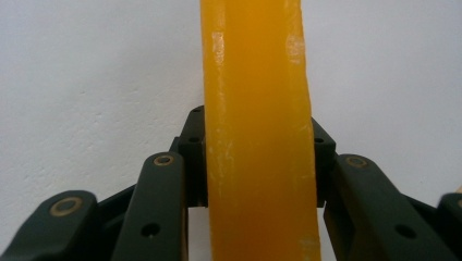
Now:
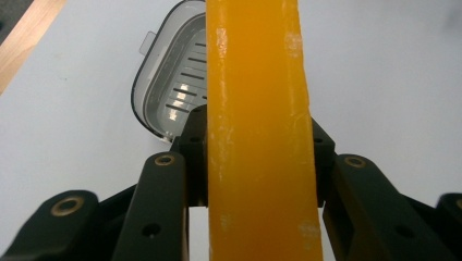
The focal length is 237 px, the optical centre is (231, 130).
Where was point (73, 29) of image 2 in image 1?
out of view
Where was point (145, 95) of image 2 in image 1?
out of view
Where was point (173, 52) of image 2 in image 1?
out of view
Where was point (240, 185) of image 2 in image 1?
moved
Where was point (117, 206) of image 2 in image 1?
on the gripper
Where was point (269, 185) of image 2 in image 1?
moved
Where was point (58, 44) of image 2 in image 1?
out of view
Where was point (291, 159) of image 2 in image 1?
moved
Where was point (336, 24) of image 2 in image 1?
out of view
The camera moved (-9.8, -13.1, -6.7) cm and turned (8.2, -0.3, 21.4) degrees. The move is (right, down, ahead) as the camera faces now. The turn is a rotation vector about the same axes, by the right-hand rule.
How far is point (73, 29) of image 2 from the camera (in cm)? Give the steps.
In image 1: out of view, so can't triangulate
Estimated depth: about 26.8 cm
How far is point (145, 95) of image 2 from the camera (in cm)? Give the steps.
In image 1: out of view, so can't triangulate
Estimated depth: about 19.3 cm
